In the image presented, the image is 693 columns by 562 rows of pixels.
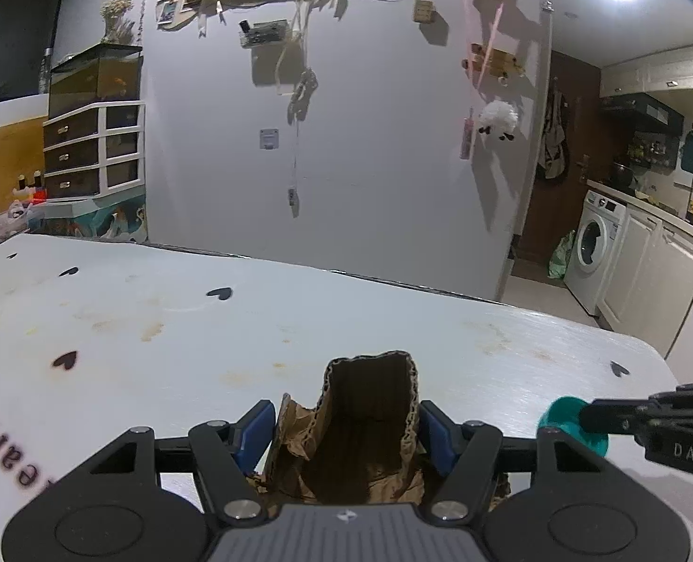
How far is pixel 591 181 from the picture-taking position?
221.5 centimetres

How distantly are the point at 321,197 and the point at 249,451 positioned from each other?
87.4 cm

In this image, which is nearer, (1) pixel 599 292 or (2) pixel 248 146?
(2) pixel 248 146

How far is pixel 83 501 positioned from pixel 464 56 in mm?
932

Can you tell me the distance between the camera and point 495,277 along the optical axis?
0.892 meters

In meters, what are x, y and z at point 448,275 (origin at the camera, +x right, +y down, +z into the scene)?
(0.275, -0.018, 0.921)

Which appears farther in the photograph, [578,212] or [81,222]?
[578,212]

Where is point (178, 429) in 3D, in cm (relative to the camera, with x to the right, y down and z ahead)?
(-10.5, 9.0, 18.7)

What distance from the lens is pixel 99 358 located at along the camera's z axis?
0.236m

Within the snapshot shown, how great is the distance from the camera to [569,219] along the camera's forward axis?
258.0 cm

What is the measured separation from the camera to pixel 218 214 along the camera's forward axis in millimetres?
1013

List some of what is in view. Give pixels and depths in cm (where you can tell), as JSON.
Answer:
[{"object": "crumpled cardboard scrap", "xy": [368, 434], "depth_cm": 13.9}, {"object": "white table", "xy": [253, 340], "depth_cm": 28.1}, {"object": "teal cap", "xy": [570, 427]}]

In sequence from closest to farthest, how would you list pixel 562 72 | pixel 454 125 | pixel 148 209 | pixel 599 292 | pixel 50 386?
pixel 50 386 < pixel 454 125 < pixel 148 209 < pixel 599 292 < pixel 562 72

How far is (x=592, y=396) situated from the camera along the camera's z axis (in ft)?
0.782

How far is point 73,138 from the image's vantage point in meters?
0.763

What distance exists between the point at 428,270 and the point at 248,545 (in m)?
0.920

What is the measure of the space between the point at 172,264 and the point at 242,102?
0.660m

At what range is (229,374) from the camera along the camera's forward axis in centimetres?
24.0
